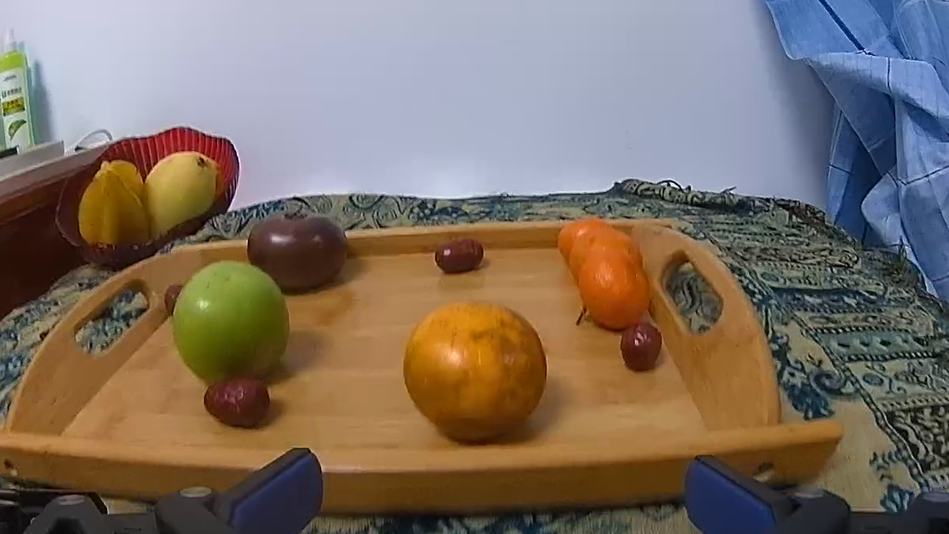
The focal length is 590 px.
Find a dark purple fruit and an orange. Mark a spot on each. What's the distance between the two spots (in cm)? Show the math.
Dark purple fruit: pixel (297, 252), depth ≈ 34.8 cm
Orange: pixel (475, 359), depth ≈ 20.2 cm
Gap in the image plane ≈ 13.2 cm
Depth gap = 34.8 - 20.2 = 14.6 cm
Straight-line distance = sqrt(gap in the image plane^2 + depth gap^2) = sqrt(13.2^2 + 14.6^2) = 19.7 cm
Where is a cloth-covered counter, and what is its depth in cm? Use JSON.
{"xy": [906, 346], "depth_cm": 29.3}
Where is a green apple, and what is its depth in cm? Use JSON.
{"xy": [231, 320], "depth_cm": 24.0}
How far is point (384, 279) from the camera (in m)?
0.375
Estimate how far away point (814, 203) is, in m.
0.758
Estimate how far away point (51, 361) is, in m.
0.242
